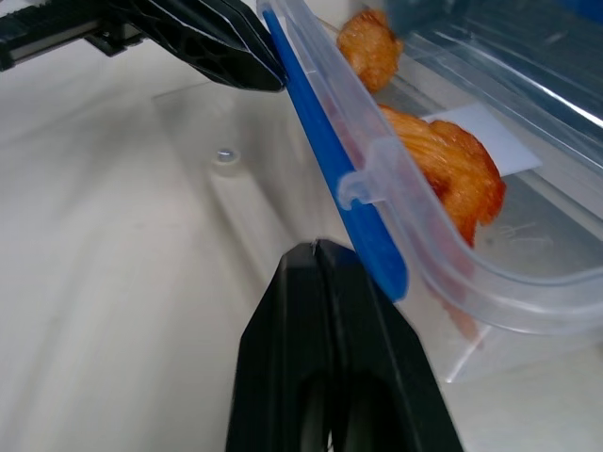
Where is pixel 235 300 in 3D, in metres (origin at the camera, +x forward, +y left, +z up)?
(0.156, 0.026, -0.032)

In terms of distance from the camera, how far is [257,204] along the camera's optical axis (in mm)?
189

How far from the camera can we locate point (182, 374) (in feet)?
0.450

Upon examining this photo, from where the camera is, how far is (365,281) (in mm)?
71

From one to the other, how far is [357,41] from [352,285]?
175 mm

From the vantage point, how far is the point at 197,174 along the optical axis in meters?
0.207

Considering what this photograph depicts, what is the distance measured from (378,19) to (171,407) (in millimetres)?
215

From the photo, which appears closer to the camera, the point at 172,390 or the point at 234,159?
the point at 172,390

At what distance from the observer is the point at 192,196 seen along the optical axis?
7.71 inches

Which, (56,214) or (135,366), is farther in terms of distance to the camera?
(56,214)

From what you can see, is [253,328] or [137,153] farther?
[137,153]

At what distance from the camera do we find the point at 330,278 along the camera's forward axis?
7.2 cm

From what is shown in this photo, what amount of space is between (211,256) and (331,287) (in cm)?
11.1

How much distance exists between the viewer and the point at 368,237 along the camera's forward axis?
0.287 ft

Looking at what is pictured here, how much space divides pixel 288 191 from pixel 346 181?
0.324 feet

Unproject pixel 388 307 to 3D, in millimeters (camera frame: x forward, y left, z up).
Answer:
(66, -16, -15)

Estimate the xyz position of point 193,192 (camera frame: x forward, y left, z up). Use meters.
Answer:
(0.198, 0.055, 0.017)

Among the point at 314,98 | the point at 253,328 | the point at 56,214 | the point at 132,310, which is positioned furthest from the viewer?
the point at 56,214

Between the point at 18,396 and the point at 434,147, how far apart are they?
0.182 metres

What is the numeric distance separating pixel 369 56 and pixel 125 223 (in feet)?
0.511

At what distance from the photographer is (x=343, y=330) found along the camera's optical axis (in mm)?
61

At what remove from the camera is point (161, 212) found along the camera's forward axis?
0.624 ft

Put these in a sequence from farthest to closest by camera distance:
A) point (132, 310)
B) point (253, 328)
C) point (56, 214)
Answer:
point (56, 214)
point (132, 310)
point (253, 328)
